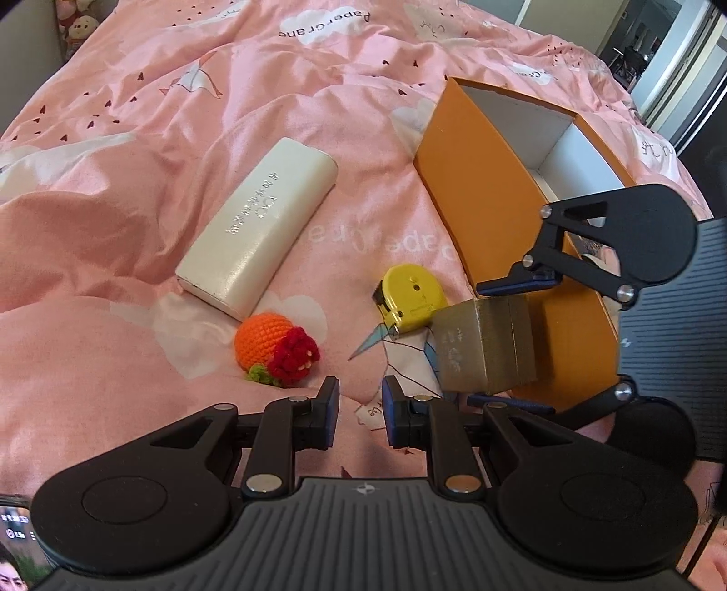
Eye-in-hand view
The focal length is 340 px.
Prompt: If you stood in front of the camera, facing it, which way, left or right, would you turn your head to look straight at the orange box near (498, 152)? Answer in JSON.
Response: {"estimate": "left"}

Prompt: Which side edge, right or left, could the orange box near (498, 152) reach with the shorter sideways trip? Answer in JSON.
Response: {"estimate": "right"}

